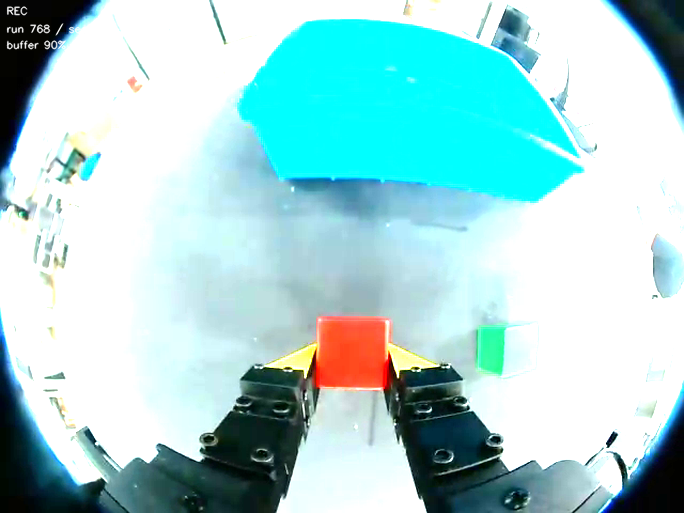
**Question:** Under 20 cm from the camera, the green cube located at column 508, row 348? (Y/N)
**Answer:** Y

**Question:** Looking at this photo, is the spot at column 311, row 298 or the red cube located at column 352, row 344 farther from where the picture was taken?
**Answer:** The spot at column 311, row 298

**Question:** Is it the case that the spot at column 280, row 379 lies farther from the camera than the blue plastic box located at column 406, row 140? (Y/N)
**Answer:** N

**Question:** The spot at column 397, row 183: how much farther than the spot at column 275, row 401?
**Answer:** About 8.4 cm

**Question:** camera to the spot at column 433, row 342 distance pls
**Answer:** About 12.7 cm

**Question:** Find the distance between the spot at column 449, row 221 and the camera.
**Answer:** About 14.5 cm

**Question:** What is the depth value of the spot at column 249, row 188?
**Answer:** About 14.6 cm

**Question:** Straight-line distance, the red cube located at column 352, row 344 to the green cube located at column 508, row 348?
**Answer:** About 9.0 cm

